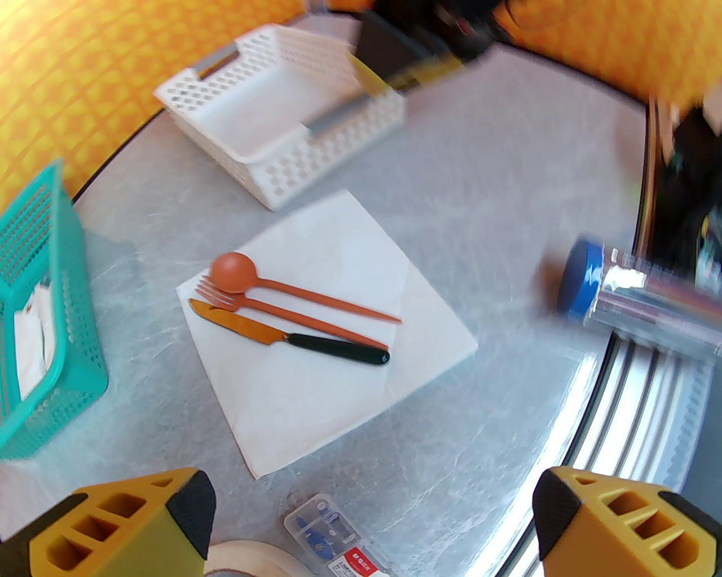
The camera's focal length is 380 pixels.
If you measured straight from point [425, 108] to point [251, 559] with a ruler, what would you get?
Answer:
48.6 cm.
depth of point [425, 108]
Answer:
41.5 cm.
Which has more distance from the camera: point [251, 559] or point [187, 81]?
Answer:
Point [187, 81].
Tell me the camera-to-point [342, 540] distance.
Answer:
21.8 cm.
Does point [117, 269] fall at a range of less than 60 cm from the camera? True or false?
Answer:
True.
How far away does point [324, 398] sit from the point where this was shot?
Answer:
27.9 cm.
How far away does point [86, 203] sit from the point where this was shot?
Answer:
43.4 cm.
